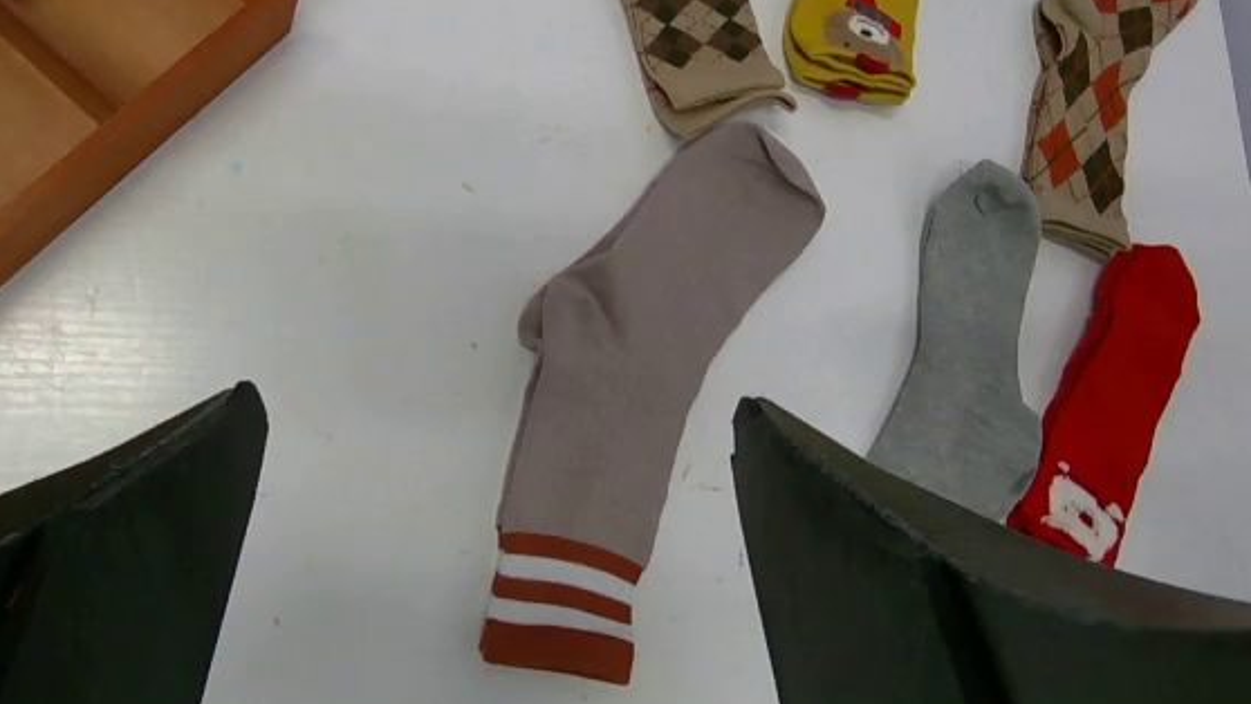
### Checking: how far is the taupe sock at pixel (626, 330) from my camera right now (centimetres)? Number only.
42.0

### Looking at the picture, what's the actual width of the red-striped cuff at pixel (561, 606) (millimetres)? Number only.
66

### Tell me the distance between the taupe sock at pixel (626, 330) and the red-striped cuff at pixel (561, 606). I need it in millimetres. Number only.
130

